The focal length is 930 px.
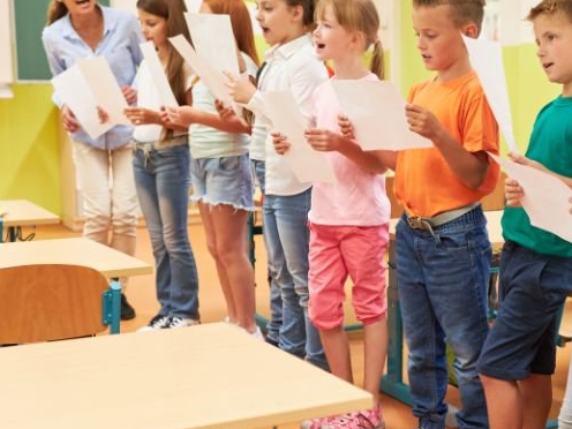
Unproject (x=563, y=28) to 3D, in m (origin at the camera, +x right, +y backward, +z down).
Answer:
(0.63, -2.09, -0.42)

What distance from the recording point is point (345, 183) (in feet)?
9.30

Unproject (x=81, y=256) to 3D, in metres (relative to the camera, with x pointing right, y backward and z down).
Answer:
(-0.60, -2.75, 0.12)

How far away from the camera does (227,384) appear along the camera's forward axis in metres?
1.52

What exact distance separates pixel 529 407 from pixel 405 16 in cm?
610

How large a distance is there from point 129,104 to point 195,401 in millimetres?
2808

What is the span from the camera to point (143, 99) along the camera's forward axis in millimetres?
3974

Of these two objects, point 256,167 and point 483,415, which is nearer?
point 483,415

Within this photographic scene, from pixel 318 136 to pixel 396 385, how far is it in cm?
114

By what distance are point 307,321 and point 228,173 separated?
0.80 meters

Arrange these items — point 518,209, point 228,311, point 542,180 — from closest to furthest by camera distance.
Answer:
point 542,180
point 518,209
point 228,311

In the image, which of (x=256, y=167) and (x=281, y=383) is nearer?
(x=281, y=383)

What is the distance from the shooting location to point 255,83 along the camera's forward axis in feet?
11.7

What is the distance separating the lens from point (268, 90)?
2.95 meters

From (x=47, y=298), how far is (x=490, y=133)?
1164mm

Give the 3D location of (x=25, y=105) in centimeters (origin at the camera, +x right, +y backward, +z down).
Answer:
(-205, -743, -86)

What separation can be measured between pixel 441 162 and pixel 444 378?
0.69m

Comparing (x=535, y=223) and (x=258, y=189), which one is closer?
(x=535, y=223)

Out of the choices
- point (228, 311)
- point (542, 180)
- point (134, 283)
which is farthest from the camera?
point (134, 283)

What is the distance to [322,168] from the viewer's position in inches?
107

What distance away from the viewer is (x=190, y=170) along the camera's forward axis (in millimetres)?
3950

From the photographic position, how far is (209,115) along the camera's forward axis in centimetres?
356

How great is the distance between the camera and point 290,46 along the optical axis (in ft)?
10.5
